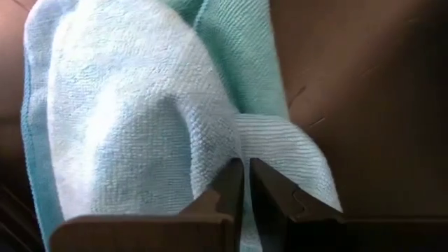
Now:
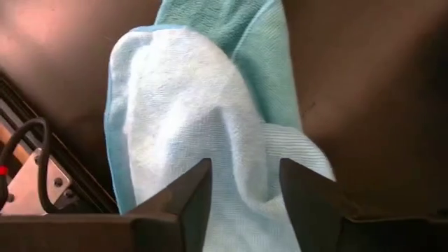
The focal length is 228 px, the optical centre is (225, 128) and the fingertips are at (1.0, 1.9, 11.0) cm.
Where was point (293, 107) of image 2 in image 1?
[277, 91]
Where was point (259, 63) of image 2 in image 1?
[229, 33]
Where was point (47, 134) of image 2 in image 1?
out of view
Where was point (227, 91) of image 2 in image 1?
[183, 70]
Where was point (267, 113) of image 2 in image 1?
[244, 99]
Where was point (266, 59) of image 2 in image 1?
[238, 26]
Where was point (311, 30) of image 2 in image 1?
out of view
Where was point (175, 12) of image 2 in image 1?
out of view
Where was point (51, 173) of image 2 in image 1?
out of view
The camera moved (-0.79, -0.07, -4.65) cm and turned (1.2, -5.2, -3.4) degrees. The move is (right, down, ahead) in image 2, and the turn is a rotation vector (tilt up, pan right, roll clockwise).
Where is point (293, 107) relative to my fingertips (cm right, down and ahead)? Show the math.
Same point in image 1: (277, 91)
Lens distortion: small
Corrected for the turn = (277, 91) rotated by (-1.2, 5.2, 3.4) degrees = (301, 99)
Shift in x = 301 − 293 = 8 px, too small to triangulate
Depth ≈ 17.3 cm
Right of the camera = (x − centre x) × depth / focal length = (293 − 225) × 17.3 / 228 = 5.2 cm
Down from the camera = (y − centre y) × depth / focal length = (107 − 128) × 17.3 / 228 = -1.6 cm
From the fingertips = (right, down, depth) − fingertips = (5.2, -1.6, 17.3) − (1.0, 1.9, 11.0) = (4.2, -3.5, 6.3) cm
Would closing now pinch that exact spot? no
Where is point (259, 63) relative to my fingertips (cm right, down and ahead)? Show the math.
Same point in image 1: (229, 33)
Lens distortion: small
Corrected for the turn = (229, 33) rotated by (-1.2, 5.2, 3.4) degrees = (255, 39)
Shift in y = 39 − 63 = -24 px
Pixels from centre = 39 − 128 = -89 px
Depth = (focal length × move down − pixels from centre × move ahead) / shift = (228 × (-0.07) − (-89) × (-4.65)) / (-24) = (-15.96 − 413.85) / (-24) = -429.81 / (-24) = 17.9 cm
Right of the camera = (x − centre x) × depth / focal length = (259 − 225) × 17.9 / 228 = 2.7 cm
Down from the camera = (y − centre y) × depth / focal length = (63 − 128) × 17.9 / 228 = -5.1 cm
From the fingertips = (right, down, depth) − fingertips = (2.7, -5.1, 17.9) − (1.0, 1.9, 11.0) = (1.7, -7.0, 6.9) cm
Would closing now pinch that exact spot? no
